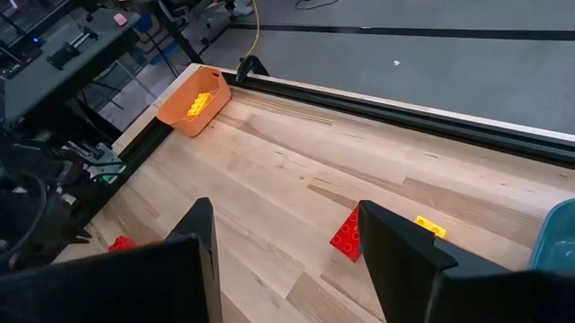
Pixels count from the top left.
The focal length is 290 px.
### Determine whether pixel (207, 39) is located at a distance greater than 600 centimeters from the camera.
no

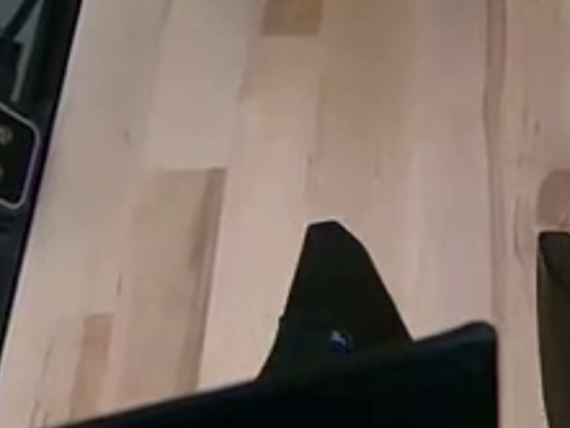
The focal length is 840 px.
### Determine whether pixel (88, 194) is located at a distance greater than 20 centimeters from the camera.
yes

